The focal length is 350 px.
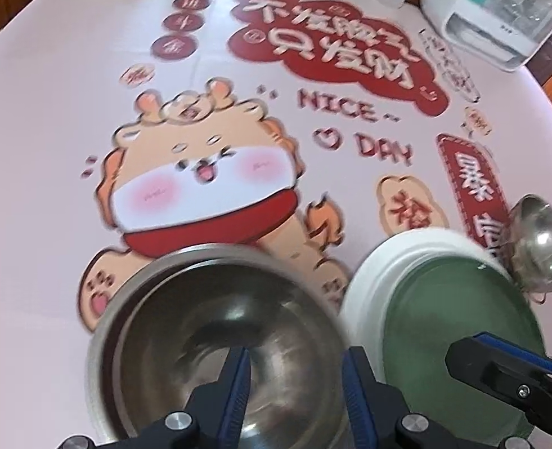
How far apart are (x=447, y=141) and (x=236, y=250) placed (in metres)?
0.337

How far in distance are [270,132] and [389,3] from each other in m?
0.530

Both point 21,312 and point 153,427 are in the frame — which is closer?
point 153,427

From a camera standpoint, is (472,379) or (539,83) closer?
(472,379)

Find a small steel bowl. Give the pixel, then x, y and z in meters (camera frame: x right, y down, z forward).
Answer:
(544, 242), at (0.305, 0.009, 0.307)

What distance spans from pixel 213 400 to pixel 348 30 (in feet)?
1.813

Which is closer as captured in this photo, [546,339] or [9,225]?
[9,225]

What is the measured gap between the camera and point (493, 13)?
1.637 feet

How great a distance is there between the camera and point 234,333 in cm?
19.9

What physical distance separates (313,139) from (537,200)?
0.854 ft

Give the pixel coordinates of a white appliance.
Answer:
(496, 12)

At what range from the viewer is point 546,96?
0.661 m

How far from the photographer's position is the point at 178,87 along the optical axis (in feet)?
1.096

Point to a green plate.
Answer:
(456, 332)

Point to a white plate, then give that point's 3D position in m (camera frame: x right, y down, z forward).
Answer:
(366,282), at (0.068, 0.043, 0.250)

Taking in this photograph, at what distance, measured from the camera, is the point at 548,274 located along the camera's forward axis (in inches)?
11.49

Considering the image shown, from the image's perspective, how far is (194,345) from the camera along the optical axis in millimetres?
192

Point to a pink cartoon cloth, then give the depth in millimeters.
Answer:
(12, 225), 227 millimeters

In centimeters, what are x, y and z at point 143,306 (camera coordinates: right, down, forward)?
(-7.3, 4.3, 17.6)

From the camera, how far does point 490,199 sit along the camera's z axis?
14.56 inches

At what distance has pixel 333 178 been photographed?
31.7 cm

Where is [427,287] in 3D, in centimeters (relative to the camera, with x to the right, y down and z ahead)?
(11.8, 4.7, 24.9)
